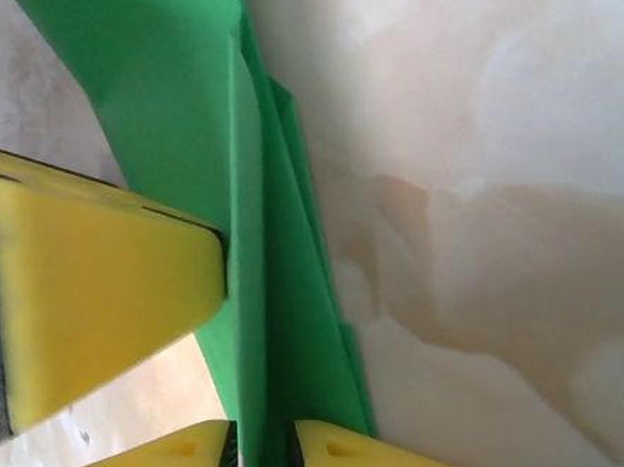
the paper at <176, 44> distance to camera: 10.5cm
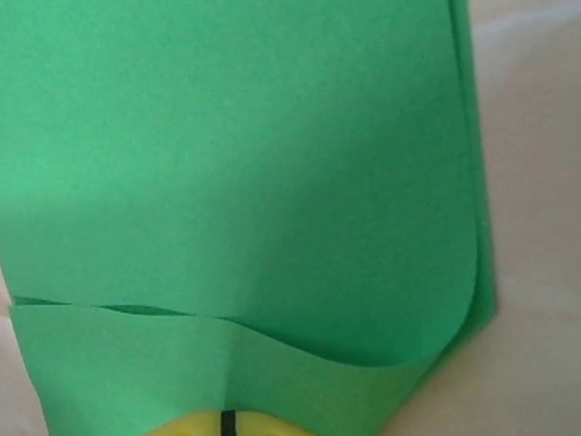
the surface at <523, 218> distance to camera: 6.3cm
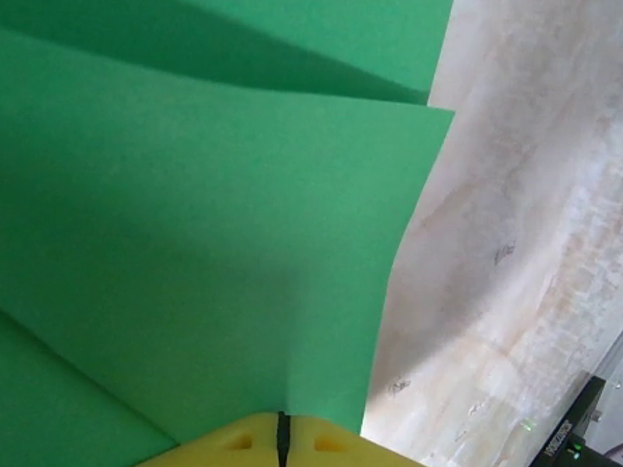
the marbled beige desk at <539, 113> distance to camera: 14.3cm
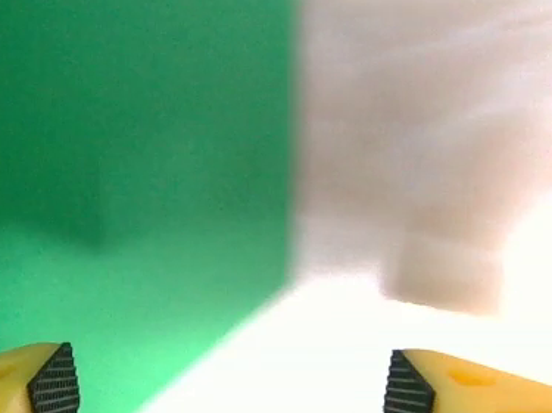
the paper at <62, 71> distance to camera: 10.1cm
